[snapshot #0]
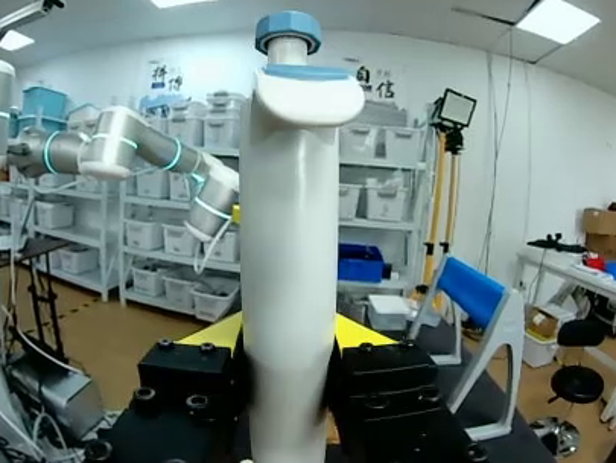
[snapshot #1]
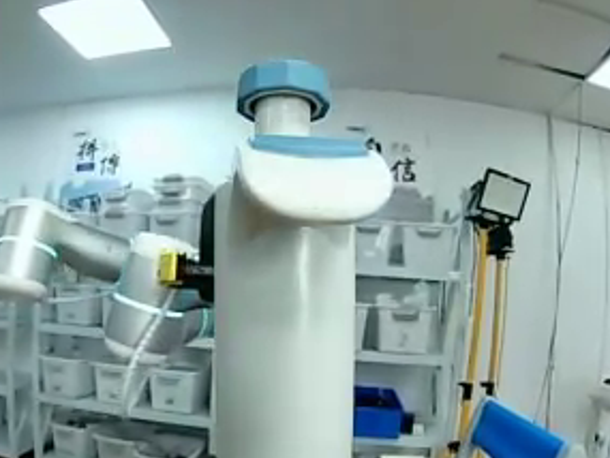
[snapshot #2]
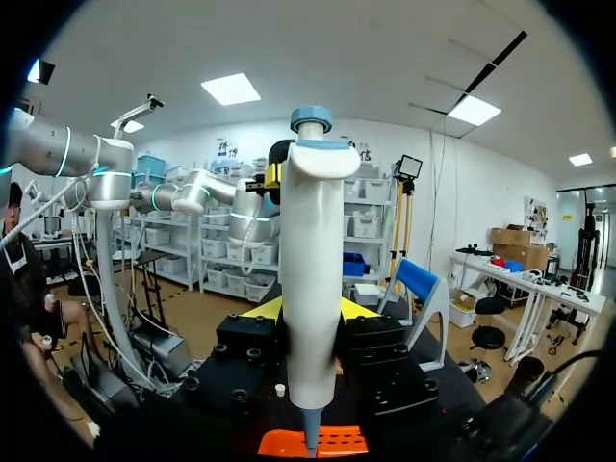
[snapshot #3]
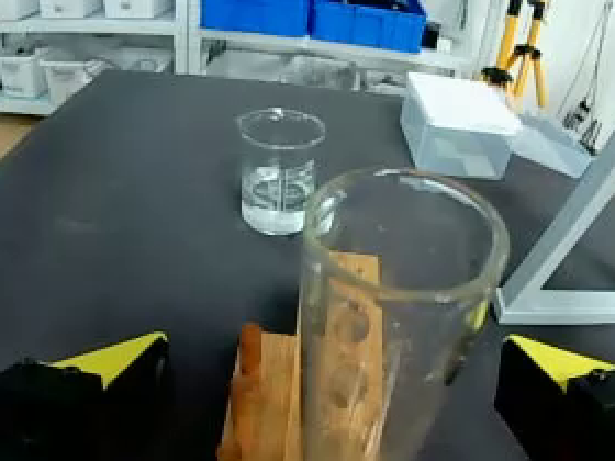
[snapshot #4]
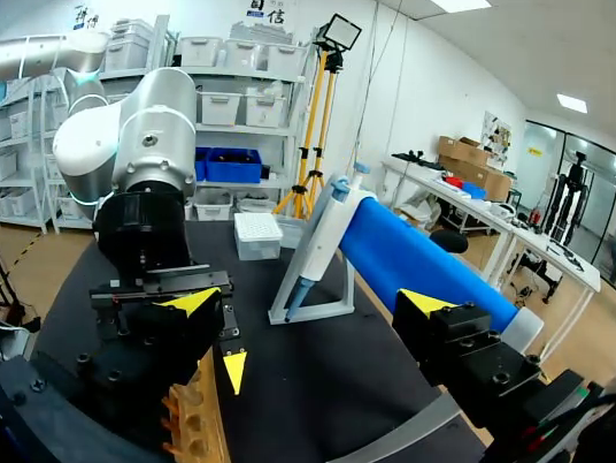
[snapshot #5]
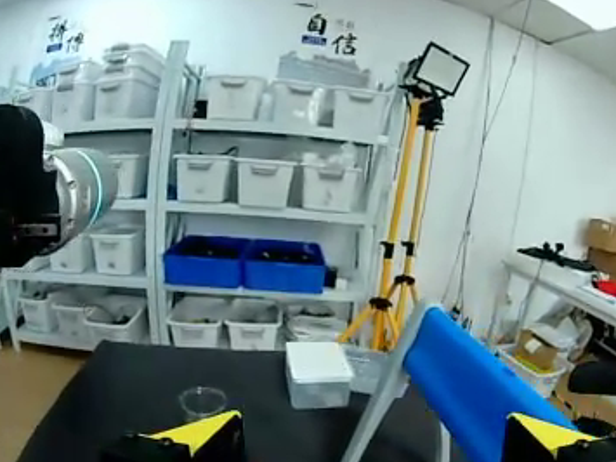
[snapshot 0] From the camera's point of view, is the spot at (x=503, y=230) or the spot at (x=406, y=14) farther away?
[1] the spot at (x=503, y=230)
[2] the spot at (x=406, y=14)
[1]
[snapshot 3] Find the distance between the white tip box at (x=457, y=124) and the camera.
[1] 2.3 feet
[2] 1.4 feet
[2]
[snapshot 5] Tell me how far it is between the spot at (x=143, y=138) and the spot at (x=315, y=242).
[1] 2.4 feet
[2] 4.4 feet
[2]
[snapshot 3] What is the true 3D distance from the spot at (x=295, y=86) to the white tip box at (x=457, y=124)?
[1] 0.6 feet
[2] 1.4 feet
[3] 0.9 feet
[3]
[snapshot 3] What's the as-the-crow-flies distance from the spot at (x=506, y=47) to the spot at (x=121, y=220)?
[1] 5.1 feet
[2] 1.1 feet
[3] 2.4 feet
[1]
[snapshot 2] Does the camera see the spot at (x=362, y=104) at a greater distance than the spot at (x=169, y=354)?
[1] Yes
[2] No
[1]
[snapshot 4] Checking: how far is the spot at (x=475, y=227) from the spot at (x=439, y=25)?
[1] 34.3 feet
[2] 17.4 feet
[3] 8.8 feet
[3]
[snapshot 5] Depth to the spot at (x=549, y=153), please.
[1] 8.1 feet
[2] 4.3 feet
[1]
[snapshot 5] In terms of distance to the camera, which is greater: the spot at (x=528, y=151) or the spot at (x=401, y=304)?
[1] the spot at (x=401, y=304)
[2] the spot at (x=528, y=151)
[2]
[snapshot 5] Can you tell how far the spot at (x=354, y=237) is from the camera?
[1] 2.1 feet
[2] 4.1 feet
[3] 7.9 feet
[3]
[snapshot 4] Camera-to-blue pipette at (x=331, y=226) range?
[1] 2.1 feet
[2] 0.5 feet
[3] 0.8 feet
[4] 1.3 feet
[3]
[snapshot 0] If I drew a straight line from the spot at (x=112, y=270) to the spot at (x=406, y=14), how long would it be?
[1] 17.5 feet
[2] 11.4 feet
[2]
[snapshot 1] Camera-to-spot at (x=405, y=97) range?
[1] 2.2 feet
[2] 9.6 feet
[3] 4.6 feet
[2]
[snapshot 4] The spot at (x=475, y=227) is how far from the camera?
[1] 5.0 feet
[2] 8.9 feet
[2]
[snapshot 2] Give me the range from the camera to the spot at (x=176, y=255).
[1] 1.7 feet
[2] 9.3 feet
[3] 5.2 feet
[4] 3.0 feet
[2]
